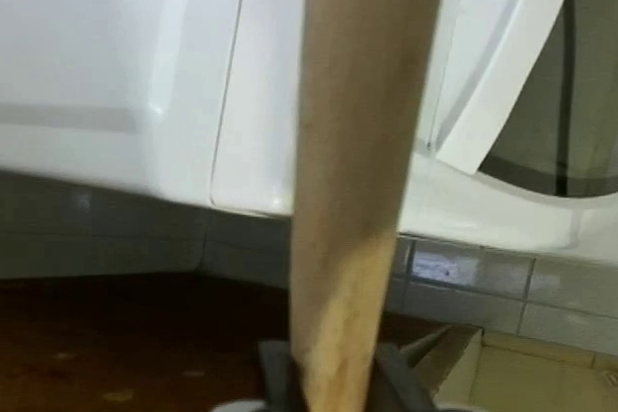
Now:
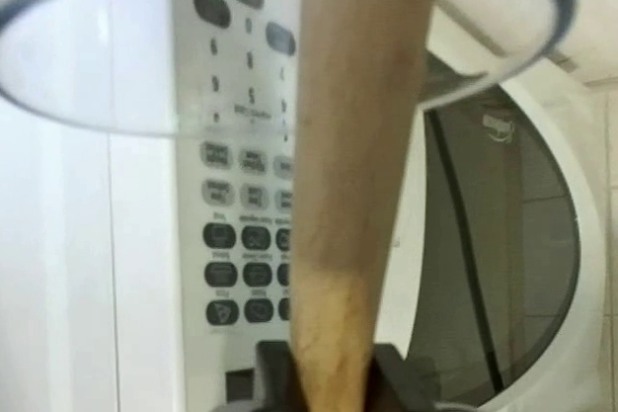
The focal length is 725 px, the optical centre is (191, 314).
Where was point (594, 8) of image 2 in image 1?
out of view
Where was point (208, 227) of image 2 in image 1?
out of view
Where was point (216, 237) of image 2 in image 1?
out of view
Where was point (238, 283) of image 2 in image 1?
out of view
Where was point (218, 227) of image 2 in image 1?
out of view
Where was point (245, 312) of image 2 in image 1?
out of view
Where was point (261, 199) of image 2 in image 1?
out of view
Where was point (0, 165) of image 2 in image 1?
out of view
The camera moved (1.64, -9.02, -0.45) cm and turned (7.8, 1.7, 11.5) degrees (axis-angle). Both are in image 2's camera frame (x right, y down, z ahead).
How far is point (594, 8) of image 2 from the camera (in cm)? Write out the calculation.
Same point in image 1: out of view, so can't triangulate
Estimated depth ≈ 44.4 cm
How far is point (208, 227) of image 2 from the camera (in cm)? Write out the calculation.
Same point in image 1: out of view, so can't triangulate
Estimated depth ≈ 22.2 cm
